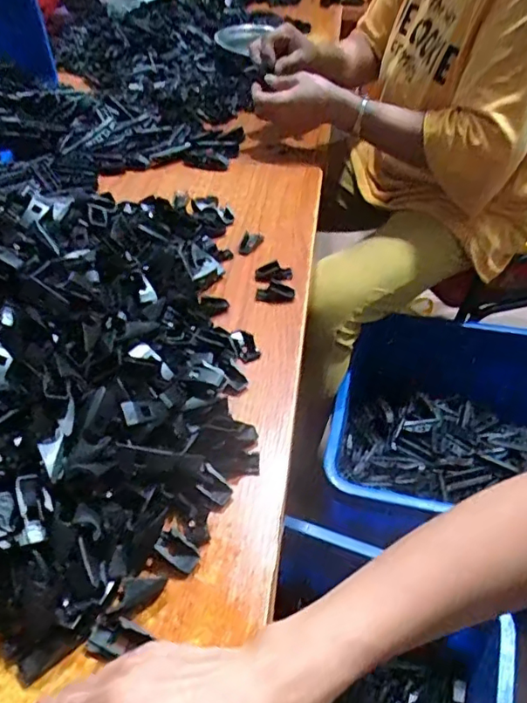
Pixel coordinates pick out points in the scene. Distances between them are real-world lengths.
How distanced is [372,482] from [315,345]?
225 mm

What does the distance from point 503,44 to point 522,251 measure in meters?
0.375

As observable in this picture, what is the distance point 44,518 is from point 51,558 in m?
0.025

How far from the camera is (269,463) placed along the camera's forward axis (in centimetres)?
41.9

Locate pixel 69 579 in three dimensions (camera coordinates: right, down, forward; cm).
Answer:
(-11.8, 13.8, 33.1)

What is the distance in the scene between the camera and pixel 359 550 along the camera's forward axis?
682 mm

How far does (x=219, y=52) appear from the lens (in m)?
1.215

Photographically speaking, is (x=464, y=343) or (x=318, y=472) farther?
(x=464, y=343)

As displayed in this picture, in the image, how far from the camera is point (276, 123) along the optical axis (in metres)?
0.911

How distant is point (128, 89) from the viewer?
1060 mm

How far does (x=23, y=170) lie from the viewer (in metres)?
0.742

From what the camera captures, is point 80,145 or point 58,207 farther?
point 80,145

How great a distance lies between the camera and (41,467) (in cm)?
35.4

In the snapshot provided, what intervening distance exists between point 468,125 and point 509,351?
17.54 inches

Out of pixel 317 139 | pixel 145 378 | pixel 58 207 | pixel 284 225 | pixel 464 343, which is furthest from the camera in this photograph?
pixel 464 343

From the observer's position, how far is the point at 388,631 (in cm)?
26.6

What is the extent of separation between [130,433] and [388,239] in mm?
569

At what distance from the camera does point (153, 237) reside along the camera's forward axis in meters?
0.594

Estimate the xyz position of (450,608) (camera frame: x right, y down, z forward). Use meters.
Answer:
(0.094, 0.130, 0.275)

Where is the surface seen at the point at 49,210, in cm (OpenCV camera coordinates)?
(-20.8, -13.7, 52.9)

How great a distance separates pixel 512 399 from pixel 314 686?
95.0cm

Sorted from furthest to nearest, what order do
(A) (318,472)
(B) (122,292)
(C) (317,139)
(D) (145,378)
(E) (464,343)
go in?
(E) (464,343), (C) (317,139), (A) (318,472), (B) (122,292), (D) (145,378)

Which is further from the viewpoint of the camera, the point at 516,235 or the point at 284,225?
the point at 516,235
